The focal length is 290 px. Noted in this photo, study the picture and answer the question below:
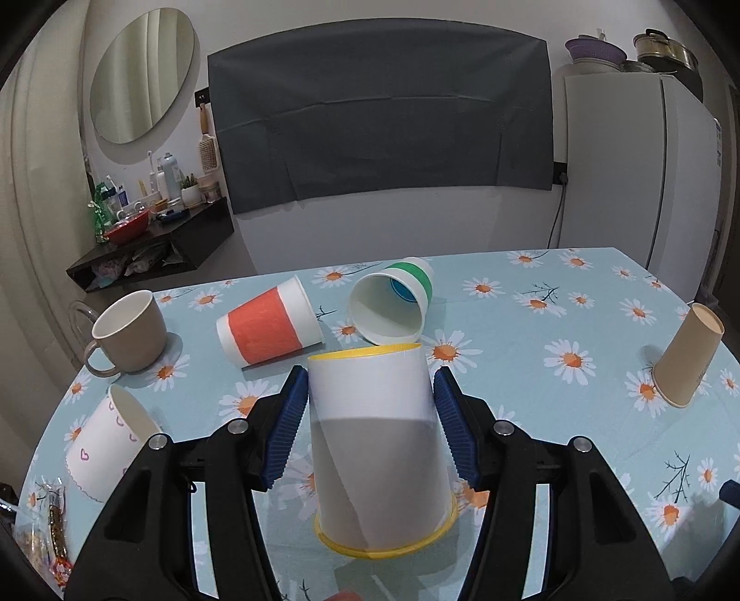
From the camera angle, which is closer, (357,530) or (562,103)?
(357,530)

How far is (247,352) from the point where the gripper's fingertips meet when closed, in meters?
0.151

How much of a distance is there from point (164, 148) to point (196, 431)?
101.0 centimetres

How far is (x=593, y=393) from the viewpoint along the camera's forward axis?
0.185m

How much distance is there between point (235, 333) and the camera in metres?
0.231

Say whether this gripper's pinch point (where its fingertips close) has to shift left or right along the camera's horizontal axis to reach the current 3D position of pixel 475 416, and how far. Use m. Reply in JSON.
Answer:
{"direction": "right", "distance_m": 0.033}

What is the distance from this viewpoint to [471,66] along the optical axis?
0.628 metres

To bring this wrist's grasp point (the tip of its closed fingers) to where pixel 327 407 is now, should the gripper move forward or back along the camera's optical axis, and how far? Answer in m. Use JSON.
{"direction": "back", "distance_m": 0.027}

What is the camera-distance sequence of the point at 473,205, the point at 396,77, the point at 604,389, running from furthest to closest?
the point at 473,205 → the point at 396,77 → the point at 604,389

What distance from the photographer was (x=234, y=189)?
32.91 inches

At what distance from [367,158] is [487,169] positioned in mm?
400

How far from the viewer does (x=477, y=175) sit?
834 millimetres

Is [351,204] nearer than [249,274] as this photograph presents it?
Yes

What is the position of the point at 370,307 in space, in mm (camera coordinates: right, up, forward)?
(2, -6, 287)

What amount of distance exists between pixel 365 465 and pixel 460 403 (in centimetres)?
4.2

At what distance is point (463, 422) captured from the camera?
79 mm

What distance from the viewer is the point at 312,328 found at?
0.810ft

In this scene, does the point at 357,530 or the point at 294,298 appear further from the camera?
the point at 294,298

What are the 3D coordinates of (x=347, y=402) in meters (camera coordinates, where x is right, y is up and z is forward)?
(-0.008, -0.037, 0.100)

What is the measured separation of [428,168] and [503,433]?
893mm

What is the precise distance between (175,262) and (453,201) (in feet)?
2.978

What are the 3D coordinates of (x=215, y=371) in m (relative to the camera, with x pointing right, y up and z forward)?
(-0.157, -0.071, 0.257)

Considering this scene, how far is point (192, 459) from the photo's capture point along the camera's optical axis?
0.063 meters

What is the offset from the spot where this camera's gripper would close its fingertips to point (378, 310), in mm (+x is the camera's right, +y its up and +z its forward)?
(10, 26, 161)

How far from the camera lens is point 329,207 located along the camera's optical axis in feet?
2.918

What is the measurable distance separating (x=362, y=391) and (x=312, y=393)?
0.079 ft

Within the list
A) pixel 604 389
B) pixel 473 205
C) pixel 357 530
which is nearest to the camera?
pixel 357 530
